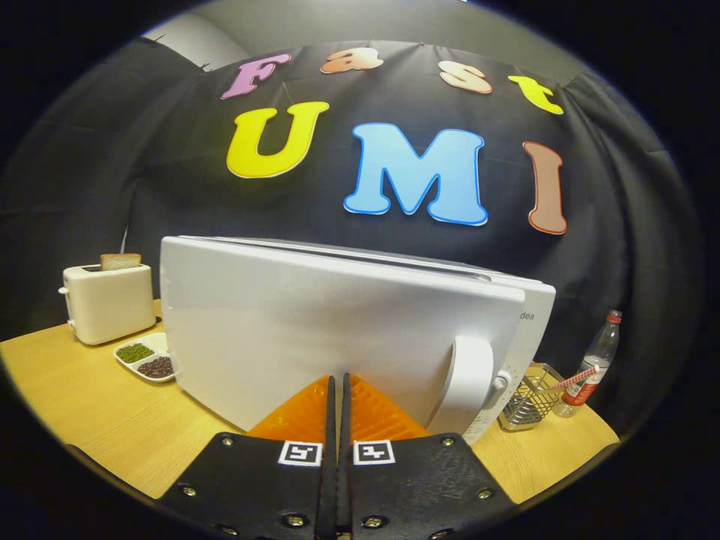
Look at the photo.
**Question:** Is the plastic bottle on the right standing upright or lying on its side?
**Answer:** The bottle is standing upright.

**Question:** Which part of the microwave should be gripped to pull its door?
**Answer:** The curved white handle

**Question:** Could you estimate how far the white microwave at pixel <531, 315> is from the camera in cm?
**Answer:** 16.4 centimetres.

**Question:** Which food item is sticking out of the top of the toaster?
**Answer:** A slice of bread

